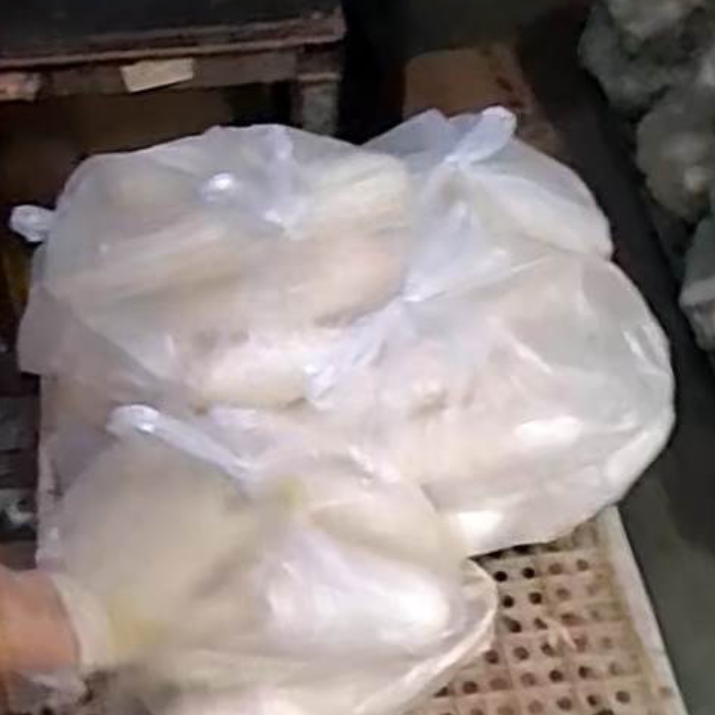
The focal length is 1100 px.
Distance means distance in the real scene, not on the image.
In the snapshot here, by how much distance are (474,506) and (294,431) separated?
142mm

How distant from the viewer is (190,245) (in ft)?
2.361

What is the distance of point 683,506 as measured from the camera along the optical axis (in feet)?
5.172

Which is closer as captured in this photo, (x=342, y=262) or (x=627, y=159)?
(x=342, y=262)

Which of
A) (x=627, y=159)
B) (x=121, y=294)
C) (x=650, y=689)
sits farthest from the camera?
(x=627, y=159)

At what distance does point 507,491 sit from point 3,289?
86.8 centimetres

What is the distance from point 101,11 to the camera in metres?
0.938

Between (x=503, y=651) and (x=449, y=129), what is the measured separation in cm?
40.3

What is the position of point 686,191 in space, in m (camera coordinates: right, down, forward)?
(0.493, -0.248, 1.722)

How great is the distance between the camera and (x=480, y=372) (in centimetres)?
77.6

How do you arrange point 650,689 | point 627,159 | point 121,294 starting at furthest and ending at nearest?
1. point 627,159
2. point 650,689
3. point 121,294

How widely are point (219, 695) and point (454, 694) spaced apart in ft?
0.621

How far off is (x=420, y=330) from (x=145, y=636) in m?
0.302

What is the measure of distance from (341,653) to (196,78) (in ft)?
1.606

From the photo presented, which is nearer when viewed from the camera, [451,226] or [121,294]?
[121,294]

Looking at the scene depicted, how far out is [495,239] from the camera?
803mm

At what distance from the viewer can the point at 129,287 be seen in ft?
2.370

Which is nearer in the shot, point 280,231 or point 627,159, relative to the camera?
point 280,231

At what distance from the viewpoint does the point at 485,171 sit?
863 millimetres

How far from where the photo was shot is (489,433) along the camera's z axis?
769 mm

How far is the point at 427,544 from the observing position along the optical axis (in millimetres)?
737

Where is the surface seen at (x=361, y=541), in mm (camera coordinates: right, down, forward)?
(2, 124, 734)

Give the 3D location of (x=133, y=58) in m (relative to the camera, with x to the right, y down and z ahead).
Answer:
(-0.180, -0.238, 0.876)
